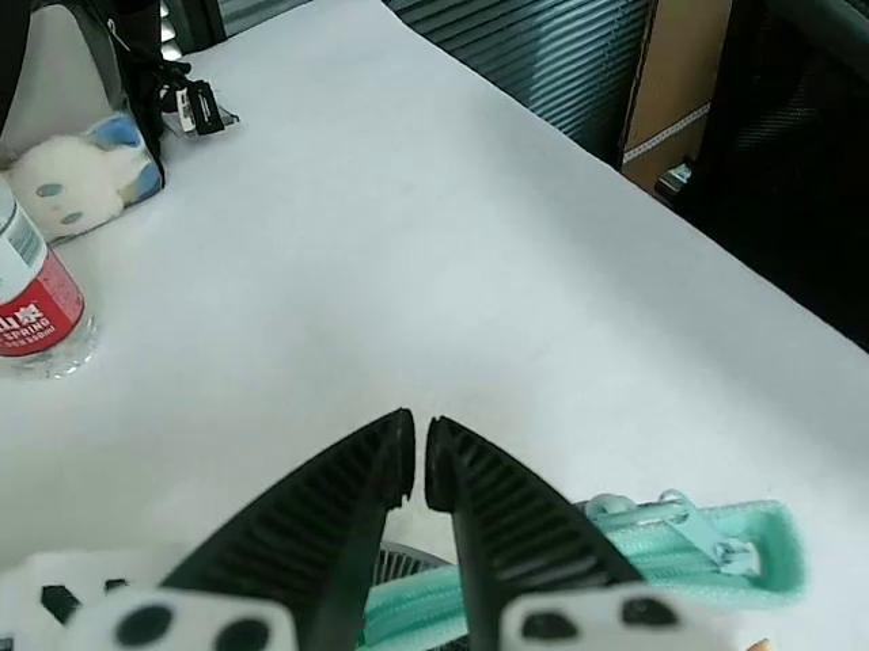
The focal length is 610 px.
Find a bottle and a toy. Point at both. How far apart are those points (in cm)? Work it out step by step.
Bottle: at (33, 307), depth ≈ 35.0 cm
Toy: at (74, 170), depth ≈ 42.3 cm
Gap across the image ≈ 9.9 cm
Depth gap = 42.3 - 35.0 = 7.3 cm
Straight-line distance = sqrt(gap across the image^2 + depth gap^2) = sqrt(9.9^2 + 7.3^2) = 12.3 cm
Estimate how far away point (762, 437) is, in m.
0.398
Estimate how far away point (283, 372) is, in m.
0.407
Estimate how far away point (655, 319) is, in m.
0.440
